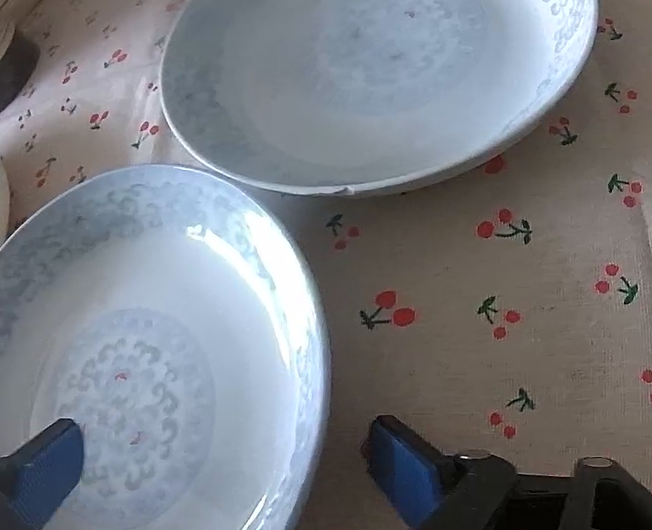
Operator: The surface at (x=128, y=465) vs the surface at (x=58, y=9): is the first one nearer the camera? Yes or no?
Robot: Yes
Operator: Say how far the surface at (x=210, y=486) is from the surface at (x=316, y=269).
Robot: Around 7.7 centimeters
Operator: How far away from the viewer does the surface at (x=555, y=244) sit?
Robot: Around 16.4 centimeters
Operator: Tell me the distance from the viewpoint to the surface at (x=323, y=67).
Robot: Around 22.1 centimeters
